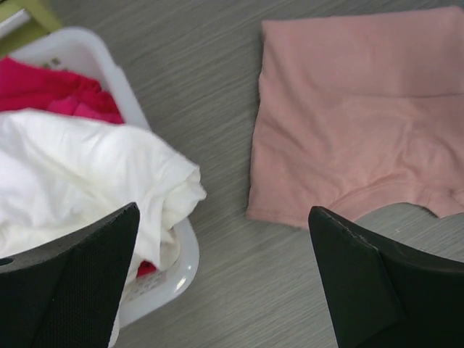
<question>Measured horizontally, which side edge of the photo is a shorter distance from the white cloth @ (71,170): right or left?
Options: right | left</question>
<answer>left</answer>
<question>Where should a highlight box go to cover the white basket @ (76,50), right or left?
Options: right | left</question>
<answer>left</answer>
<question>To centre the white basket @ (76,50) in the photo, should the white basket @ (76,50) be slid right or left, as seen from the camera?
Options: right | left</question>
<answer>right</answer>
